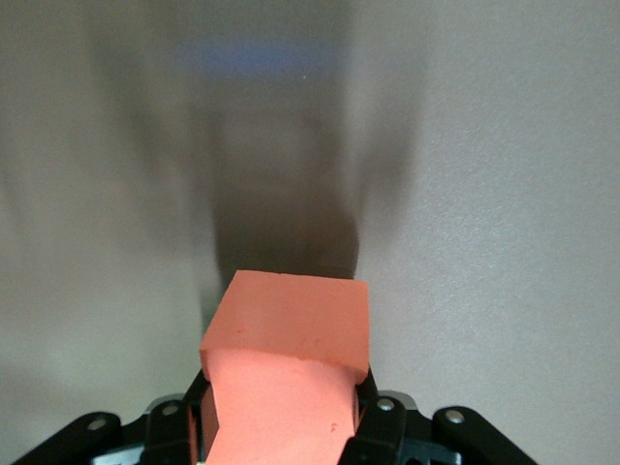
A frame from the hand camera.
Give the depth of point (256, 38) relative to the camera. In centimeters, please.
16.4 centimeters.

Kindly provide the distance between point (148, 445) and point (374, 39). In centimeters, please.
16.3 centimeters.

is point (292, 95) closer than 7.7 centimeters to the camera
No.

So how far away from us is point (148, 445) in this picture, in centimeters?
9.1 centimeters.

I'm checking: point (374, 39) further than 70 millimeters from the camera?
Yes.

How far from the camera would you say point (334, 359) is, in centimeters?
13.0 centimeters.

